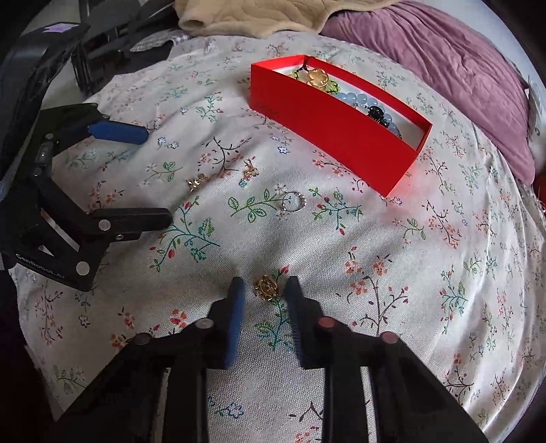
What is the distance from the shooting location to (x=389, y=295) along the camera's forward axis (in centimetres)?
11.6

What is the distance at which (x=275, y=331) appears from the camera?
106mm

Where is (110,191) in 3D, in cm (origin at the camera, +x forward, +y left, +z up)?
(14.1, 13.4, 3.3)

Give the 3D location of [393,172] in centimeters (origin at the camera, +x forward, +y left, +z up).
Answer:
(14.2, -10.2, 4.7)

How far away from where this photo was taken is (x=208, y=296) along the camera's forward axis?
0.382 ft

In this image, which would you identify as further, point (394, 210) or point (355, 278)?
point (394, 210)

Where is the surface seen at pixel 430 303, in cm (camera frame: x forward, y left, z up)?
(11.3, -12.1, -5.5)

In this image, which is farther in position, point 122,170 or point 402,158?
point 122,170

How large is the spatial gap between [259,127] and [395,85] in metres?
0.29

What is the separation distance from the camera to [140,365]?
51 millimetres

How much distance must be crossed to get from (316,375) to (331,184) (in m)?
0.14

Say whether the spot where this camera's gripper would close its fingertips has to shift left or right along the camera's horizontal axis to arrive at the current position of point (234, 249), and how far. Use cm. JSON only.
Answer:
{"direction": "left", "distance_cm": 2.2}

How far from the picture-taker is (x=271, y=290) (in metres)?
0.12

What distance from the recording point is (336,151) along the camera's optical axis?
0.570 ft

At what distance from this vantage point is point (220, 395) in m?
0.08

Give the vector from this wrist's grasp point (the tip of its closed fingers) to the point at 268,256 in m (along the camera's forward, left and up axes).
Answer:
(0.002, 0.000, 0.020)

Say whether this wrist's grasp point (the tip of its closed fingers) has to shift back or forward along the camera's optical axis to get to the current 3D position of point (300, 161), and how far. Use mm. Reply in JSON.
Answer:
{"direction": "forward", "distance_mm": 40}

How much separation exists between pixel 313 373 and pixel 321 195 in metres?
0.12

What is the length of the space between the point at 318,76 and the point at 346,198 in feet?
0.47

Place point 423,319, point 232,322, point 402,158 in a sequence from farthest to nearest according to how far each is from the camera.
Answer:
point 402,158
point 423,319
point 232,322

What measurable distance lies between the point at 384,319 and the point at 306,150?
0.15 meters

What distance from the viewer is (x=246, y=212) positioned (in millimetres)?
145

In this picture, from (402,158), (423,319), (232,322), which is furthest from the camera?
(402,158)

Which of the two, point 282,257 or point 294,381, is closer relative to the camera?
point 294,381

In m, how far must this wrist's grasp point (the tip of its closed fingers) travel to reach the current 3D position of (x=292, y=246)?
0.03

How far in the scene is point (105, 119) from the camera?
12.2 centimetres

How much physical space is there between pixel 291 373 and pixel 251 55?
47.4cm
